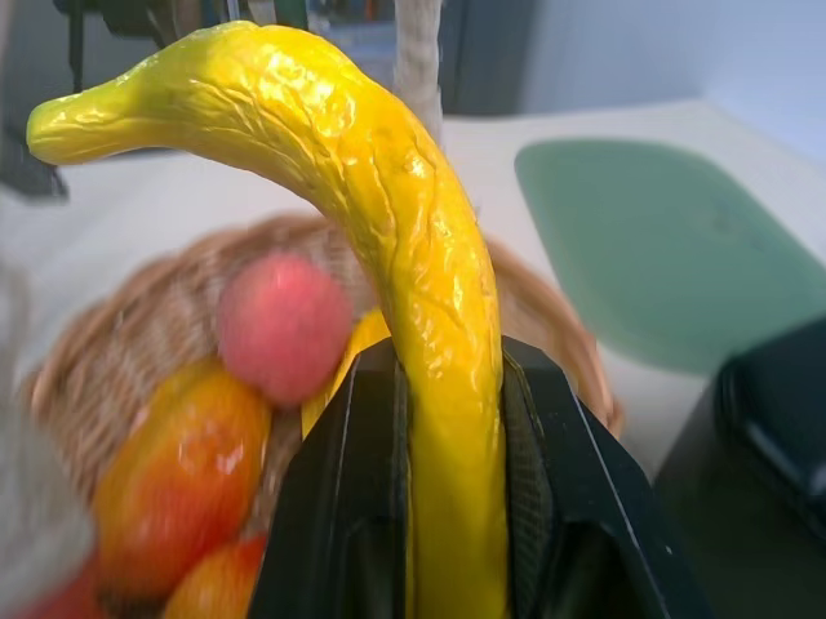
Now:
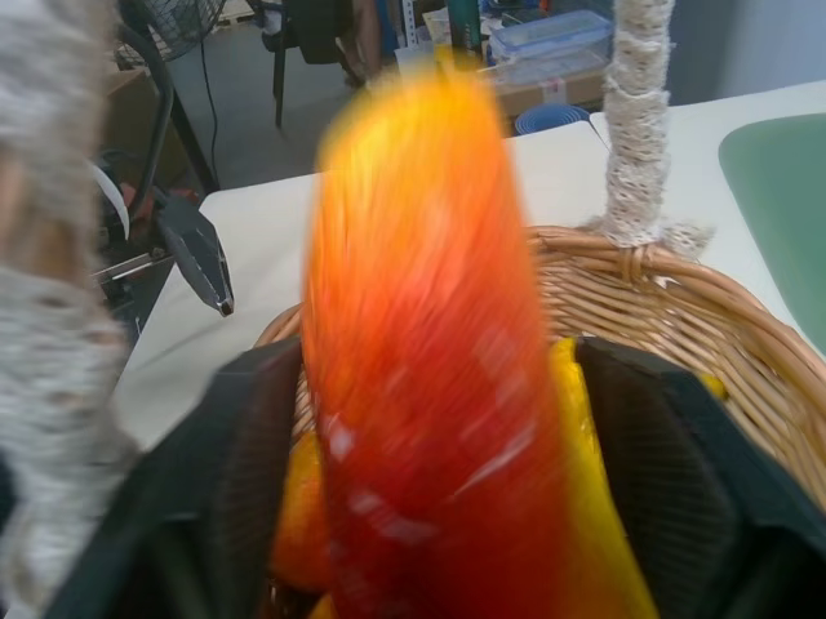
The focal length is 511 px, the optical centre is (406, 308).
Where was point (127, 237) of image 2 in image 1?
out of view
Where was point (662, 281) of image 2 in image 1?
hidden
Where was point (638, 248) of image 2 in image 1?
hidden
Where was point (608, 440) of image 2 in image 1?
on the gripper
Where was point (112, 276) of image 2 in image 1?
out of view
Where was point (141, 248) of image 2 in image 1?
out of view
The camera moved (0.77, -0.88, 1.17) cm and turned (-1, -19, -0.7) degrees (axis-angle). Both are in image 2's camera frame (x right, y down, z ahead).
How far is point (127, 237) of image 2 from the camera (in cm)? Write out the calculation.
In image 1: out of view, so can't triangulate
Depth ≈ 19.0 cm
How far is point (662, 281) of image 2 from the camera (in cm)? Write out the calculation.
In image 1: hidden, so can't triangulate
Depth ≈ 20.0 cm
